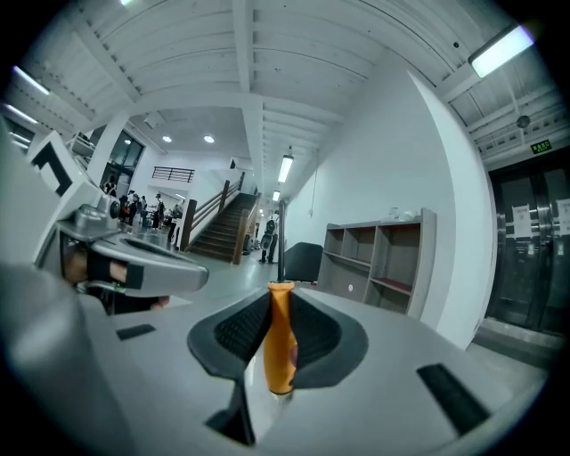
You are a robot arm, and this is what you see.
which is deeper point (403, 261) or the staircase at (214, 226)
Answer in a sentence.
Checking point (403, 261) against the staircase at (214, 226), the farther from the camera turns out to be the staircase at (214, 226).

Check: point (194, 202) nearer than 4 meters to camera? Yes or no?
yes

What's the z-distance of point (387, 235) from the camera? No need to be exact. Answer in a sentence.
The picture puts point (387, 235) at a depth of 0.6 meters.

